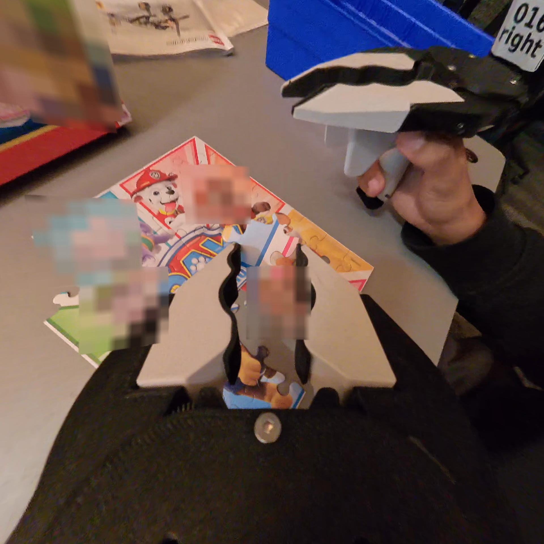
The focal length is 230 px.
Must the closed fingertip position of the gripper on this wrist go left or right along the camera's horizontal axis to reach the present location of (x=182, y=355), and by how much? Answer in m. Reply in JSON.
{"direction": "left", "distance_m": 0.028}

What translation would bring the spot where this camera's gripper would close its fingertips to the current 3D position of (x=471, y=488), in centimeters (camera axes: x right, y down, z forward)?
(3.9, 5.7, -10.8)

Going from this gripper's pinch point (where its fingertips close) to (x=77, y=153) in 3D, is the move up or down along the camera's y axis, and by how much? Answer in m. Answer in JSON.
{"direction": "up", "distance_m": 0.106}

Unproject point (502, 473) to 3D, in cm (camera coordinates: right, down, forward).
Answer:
(19.3, 16.9, 19.1)

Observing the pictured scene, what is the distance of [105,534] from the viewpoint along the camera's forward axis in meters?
0.037

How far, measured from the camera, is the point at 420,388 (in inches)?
2.43

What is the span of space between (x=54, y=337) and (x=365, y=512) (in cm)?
22.3

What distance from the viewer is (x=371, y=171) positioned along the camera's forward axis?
20.6 cm

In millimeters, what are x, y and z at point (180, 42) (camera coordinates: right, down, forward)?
(-131, -328, 326)

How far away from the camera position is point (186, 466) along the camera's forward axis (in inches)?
1.75

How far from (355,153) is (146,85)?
0.972 ft

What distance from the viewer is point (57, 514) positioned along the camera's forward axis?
0.136ft

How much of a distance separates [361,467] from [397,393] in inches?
0.92

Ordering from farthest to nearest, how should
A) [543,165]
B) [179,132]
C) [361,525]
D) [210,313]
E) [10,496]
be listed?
[543,165] → [179,132] → [10,496] → [210,313] → [361,525]

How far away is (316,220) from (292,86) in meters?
0.144

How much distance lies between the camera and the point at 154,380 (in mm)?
63

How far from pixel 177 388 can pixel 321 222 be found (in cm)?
24.1

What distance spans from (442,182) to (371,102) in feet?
0.322

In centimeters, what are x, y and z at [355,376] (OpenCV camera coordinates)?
(2.4, 2.9, 6.5)

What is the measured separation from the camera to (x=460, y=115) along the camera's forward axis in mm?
131

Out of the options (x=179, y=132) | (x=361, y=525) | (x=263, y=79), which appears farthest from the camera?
(x=263, y=79)

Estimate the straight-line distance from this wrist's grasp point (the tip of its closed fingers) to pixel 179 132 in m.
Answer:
0.224

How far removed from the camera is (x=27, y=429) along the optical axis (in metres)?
0.149

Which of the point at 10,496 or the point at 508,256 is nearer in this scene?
the point at 10,496

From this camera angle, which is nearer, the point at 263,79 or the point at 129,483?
the point at 129,483

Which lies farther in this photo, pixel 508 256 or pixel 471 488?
pixel 508 256

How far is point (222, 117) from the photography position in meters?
0.299
